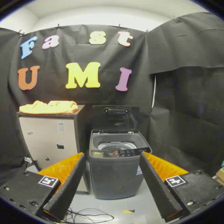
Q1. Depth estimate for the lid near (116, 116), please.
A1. about 0.796 metres

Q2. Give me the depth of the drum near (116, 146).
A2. about 0.763 metres

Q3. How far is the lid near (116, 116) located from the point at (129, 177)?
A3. about 0.505 metres

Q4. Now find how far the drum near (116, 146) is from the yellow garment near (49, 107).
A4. about 0.552 metres

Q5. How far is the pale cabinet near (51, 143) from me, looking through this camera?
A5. about 0.513 metres

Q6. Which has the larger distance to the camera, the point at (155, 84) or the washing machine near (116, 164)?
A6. the point at (155, 84)

